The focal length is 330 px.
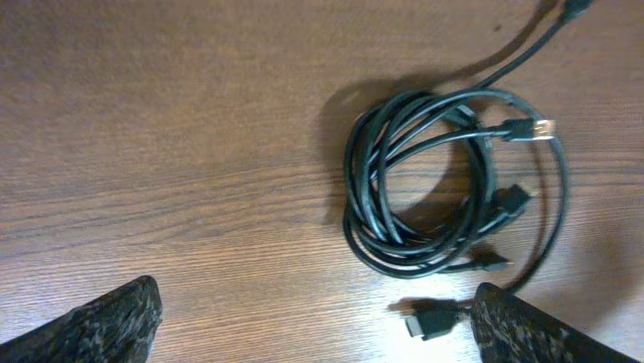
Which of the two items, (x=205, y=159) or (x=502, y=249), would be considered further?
(x=502, y=249)

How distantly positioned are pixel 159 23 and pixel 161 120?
5.8 centimetres

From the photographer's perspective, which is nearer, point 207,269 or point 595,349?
point 595,349

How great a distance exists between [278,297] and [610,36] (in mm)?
327

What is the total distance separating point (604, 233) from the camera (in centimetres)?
27.7

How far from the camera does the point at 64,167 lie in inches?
7.63

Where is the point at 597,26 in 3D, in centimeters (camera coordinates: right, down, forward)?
(21.5, -12.2, 25.4)

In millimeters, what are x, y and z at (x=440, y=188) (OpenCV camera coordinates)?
(87, 4, 243)

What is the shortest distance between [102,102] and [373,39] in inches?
6.94

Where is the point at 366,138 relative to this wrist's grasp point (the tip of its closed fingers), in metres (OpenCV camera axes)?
(0.028, -0.061, 0.109)

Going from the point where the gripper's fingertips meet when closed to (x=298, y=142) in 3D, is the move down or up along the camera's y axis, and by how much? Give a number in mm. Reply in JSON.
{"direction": "up", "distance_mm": 60}

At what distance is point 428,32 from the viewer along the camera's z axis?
22.8cm

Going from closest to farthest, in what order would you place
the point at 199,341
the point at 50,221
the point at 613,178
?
1. the point at 50,221
2. the point at 199,341
3. the point at 613,178

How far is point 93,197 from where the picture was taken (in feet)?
0.651

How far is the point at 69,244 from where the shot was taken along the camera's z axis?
0.651 feet

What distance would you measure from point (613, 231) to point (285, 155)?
0.289 metres

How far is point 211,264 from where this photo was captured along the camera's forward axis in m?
0.216

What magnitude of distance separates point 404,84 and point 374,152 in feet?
0.187

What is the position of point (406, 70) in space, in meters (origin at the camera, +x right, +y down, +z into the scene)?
(0.058, -0.078, 0.228)

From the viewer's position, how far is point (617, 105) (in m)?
0.266

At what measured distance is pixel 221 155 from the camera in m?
0.210

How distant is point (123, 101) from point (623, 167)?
385 millimetres

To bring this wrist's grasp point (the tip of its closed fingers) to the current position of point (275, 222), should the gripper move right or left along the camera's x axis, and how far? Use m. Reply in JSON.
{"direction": "left", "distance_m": 0.032}

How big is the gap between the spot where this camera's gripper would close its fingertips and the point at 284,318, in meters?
0.150

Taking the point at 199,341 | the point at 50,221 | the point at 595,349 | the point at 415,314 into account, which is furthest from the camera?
the point at 415,314

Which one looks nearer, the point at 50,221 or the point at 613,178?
the point at 50,221

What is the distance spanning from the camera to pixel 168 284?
212 mm
